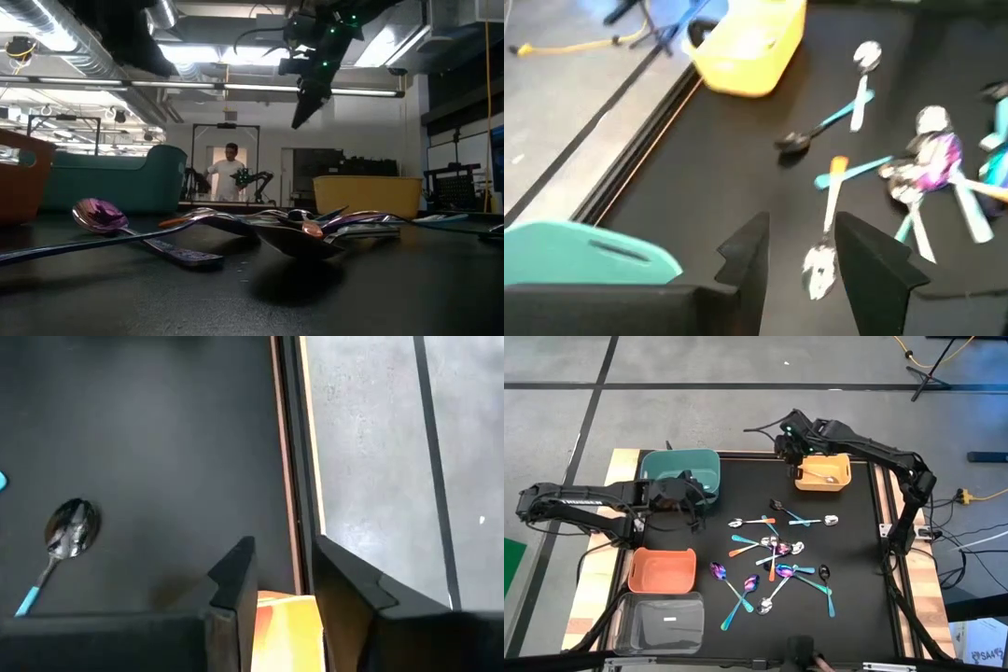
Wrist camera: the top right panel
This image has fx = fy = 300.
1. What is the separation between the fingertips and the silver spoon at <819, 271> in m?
That's about 0.216 m.
